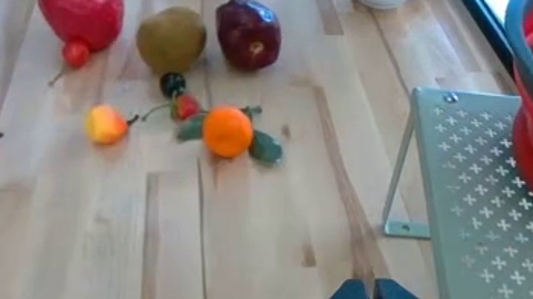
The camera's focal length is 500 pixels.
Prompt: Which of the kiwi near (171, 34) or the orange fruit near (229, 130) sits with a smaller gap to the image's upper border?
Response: the kiwi

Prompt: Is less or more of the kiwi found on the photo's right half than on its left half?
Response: less

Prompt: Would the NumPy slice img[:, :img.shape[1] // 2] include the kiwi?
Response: yes

